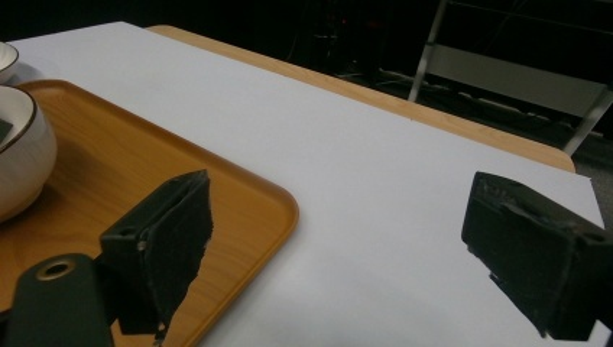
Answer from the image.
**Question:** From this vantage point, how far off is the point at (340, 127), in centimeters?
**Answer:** About 37.8 centimeters.

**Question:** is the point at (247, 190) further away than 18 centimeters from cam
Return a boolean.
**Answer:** True

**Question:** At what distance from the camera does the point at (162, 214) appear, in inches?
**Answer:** About 2.7 inches.

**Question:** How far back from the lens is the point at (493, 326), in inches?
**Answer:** Somewhere near 8.0 inches.

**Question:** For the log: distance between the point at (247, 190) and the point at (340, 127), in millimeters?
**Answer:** They're about 153 millimeters apart.

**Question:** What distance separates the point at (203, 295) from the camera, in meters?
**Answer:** About 0.198 meters from the camera.

